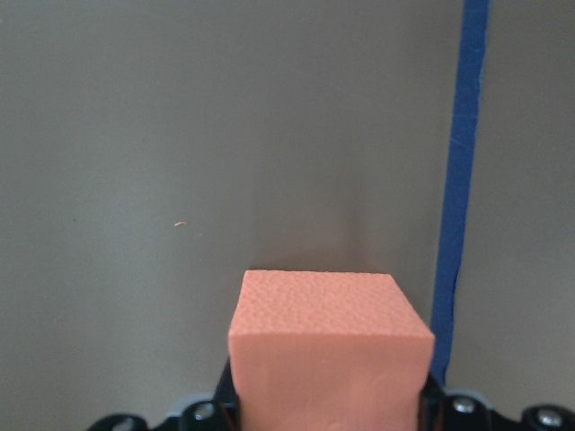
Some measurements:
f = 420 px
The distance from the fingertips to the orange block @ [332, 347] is 0.049 meters.
